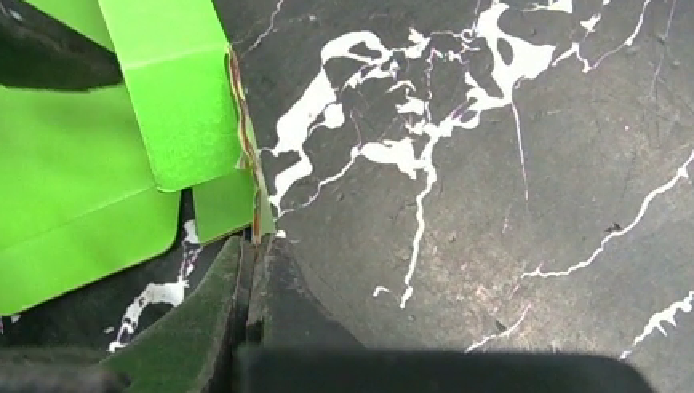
[INFO] camera-nearest of the point at column 686, row 85 and the point at column 147, row 5: point at column 147, row 5
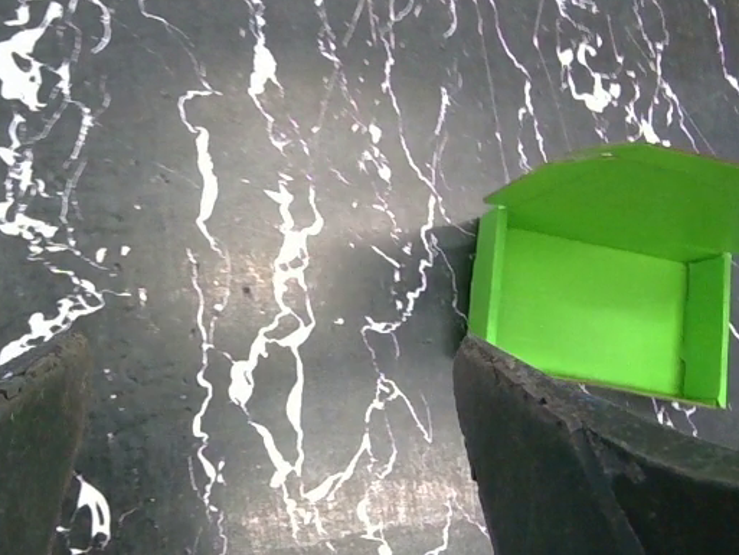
[INFO] camera-nearest of the point at column 3, row 392 and the point at column 484, row 289: point at column 3, row 392
